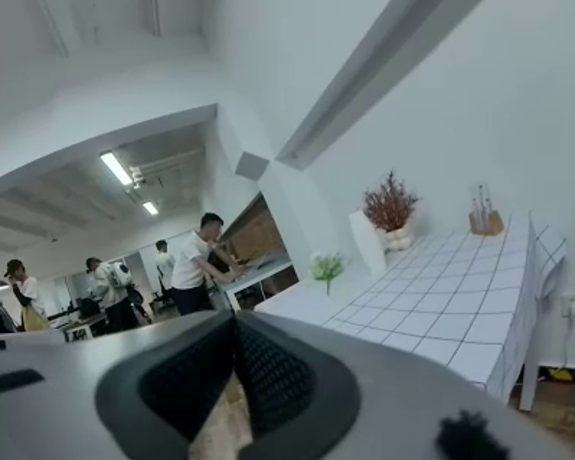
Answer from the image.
[request] For this image, determine the depth of the spot at (131, 71). (in centimetres) Round it. Number only.
[reply] 123
[request] For the spot at (196, 156) and the spot at (209, 25), which is farther from the camera?
[reply] spot at (196, 156)
[request] Which one is closer up, the spot at (195, 137) or the spot at (277, 219)?
[reply] spot at (277, 219)
